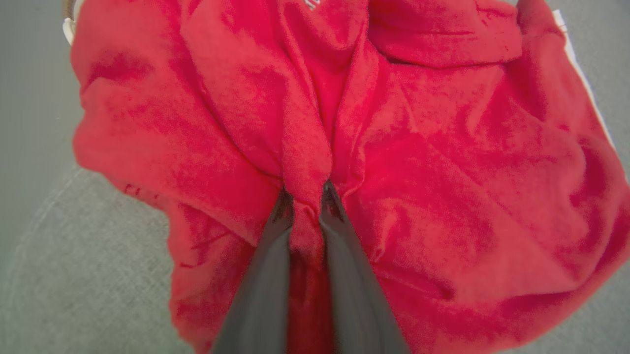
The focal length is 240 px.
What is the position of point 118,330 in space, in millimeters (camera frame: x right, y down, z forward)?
(-82, 67, 96)

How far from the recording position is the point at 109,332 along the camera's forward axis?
0.096 meters

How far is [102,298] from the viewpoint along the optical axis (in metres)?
0.096

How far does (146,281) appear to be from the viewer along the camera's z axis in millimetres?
97

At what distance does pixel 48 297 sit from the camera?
0.320 feet

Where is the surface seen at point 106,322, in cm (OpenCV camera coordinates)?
(-8.7, 6.4, 9.6)

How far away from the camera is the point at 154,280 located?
0.321 feet

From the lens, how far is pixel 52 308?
0.097 m

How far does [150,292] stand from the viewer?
0.097 meters

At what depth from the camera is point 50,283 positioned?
0.319 feet

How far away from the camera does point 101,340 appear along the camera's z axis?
0.095 meters
